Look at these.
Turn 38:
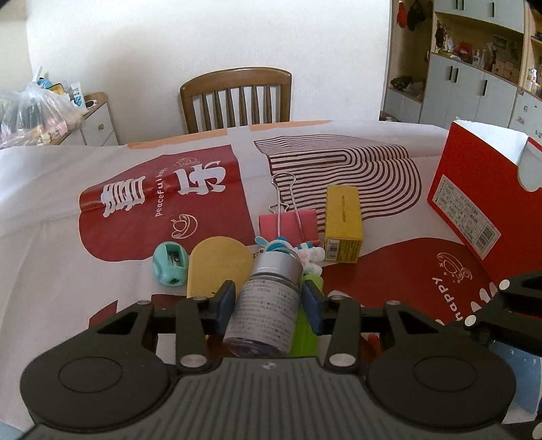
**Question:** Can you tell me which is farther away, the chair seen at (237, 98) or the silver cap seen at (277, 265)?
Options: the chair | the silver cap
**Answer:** the chair

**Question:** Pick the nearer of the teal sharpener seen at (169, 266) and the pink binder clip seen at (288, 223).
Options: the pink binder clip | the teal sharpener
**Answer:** the teal sharpener

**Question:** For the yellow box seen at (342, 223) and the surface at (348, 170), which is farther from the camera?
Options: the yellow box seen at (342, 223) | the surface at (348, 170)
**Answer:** the surface at (348, 170)

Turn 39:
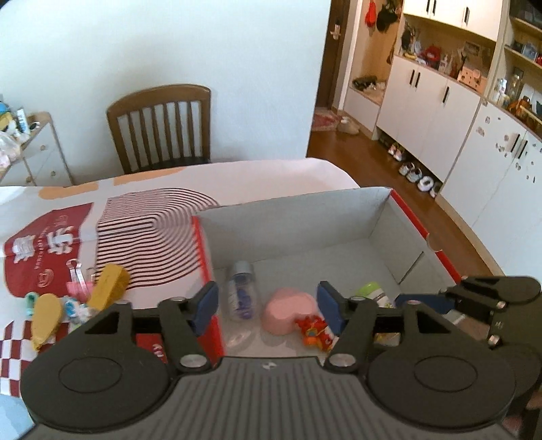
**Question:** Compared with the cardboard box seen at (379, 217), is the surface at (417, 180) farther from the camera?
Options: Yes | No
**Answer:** Yes

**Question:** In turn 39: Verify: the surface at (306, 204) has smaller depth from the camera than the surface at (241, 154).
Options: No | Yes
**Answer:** Yes

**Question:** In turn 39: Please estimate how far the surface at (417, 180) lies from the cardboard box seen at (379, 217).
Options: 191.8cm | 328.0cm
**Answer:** 191.8cm

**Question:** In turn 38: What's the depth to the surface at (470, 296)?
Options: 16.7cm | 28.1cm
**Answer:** 16.7cm

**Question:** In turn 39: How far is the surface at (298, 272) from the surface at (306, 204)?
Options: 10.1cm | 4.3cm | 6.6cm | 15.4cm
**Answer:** 10.1cm

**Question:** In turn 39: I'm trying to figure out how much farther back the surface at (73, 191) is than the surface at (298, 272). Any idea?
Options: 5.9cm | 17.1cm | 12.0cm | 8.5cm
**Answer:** 8.5cm

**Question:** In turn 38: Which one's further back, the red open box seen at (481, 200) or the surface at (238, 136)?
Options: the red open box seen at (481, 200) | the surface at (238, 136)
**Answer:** the surface at (238, 136)

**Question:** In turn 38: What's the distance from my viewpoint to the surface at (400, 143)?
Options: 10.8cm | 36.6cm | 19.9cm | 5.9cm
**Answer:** 36.6cm

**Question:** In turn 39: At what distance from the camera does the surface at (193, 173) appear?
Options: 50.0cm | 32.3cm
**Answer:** 50.0cm

